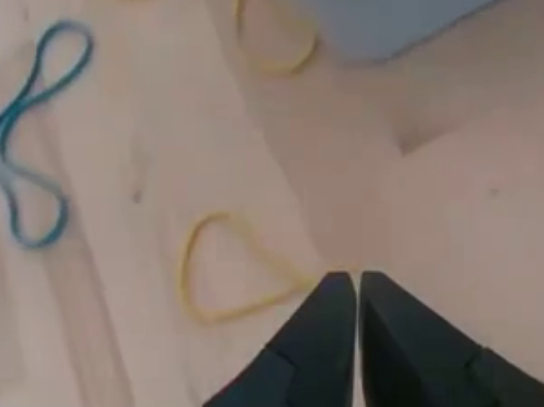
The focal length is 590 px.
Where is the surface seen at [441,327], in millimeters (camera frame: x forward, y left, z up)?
(79, -23, -17)

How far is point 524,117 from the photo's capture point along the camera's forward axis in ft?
0.709

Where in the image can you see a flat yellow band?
(241, 269)

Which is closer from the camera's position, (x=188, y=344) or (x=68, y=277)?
(x=188, y=344)

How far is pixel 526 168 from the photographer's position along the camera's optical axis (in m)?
0.210

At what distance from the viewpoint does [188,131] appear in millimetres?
270

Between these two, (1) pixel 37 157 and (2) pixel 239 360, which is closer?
(2) pixel 239 360

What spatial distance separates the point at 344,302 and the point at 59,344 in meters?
0.203

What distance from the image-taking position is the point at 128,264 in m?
0.259

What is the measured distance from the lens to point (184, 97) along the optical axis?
277mm

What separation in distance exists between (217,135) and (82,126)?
0.248 ft

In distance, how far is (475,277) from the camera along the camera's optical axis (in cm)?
20.5

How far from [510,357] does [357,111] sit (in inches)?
4.37

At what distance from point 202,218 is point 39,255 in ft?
0.278

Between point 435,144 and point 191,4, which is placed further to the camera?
point 191,4

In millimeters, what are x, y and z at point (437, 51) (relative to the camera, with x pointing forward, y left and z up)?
(238, -68, 62)

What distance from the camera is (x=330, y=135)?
0.799 feet

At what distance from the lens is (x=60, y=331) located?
0.260 meters
